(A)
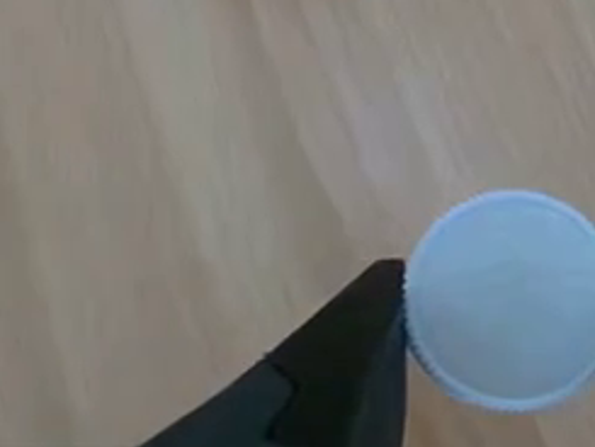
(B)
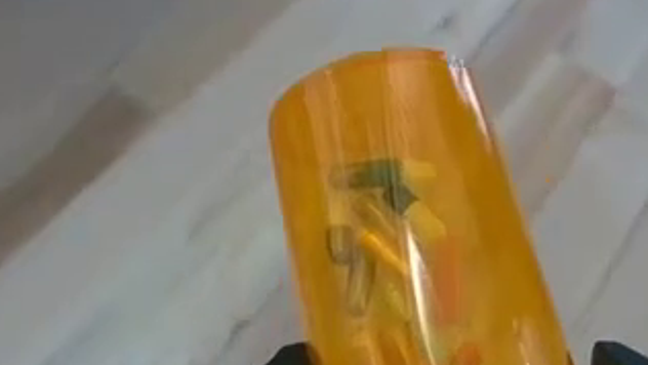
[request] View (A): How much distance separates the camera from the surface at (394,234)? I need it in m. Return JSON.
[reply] {"value_m": 0.16}
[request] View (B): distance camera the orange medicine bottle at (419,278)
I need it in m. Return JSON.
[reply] {"value_m": 0.09}
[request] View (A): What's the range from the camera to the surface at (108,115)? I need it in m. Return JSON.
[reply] {"value_m": 0.17}
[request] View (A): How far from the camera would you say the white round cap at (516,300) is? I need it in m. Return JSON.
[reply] {"value_m": 0.09}
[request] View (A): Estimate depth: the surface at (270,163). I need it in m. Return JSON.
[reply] {"value_m": 0.16}
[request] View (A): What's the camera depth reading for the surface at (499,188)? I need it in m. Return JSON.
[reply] {"value_m": 0.16}
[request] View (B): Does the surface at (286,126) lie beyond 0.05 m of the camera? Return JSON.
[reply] {"value": true}
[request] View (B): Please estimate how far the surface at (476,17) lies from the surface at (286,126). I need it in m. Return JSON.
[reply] {"value_m": 0.31}
